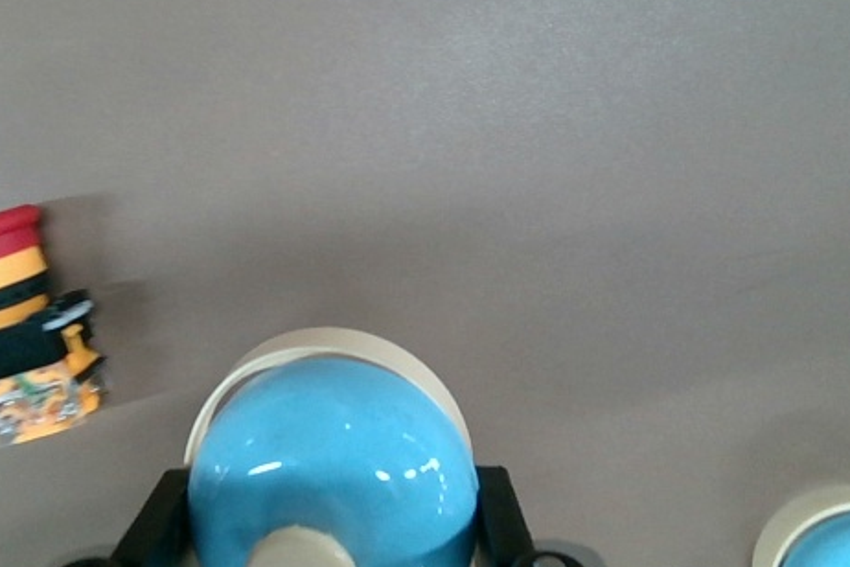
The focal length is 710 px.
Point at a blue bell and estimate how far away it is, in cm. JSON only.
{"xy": [322, 496], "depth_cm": 12.2}
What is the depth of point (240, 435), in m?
0.129
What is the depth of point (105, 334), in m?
0.263
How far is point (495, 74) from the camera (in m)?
0.246
